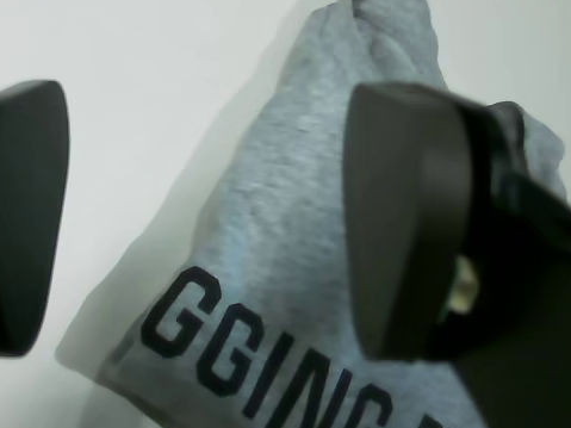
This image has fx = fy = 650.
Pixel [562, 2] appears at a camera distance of 415 mm.
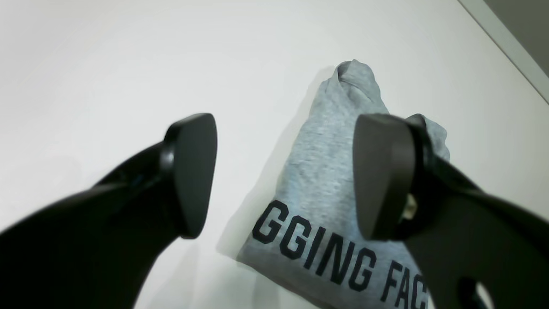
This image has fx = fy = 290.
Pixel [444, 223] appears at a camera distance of 69 mm.
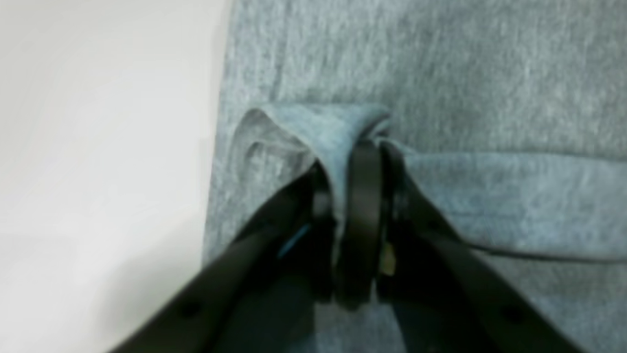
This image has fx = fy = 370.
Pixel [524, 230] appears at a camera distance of 142 mm.
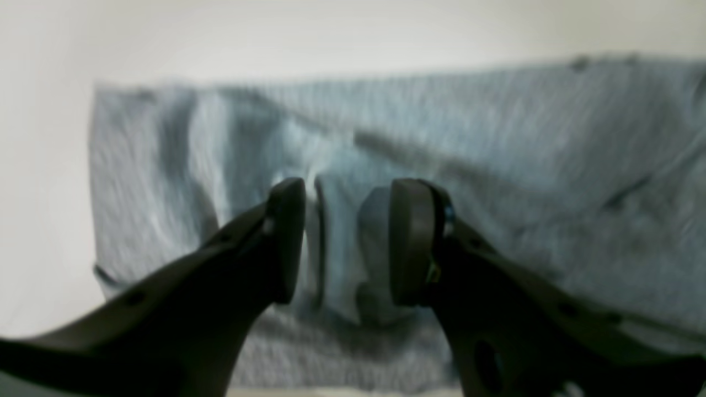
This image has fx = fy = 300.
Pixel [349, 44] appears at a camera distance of 139 mm.
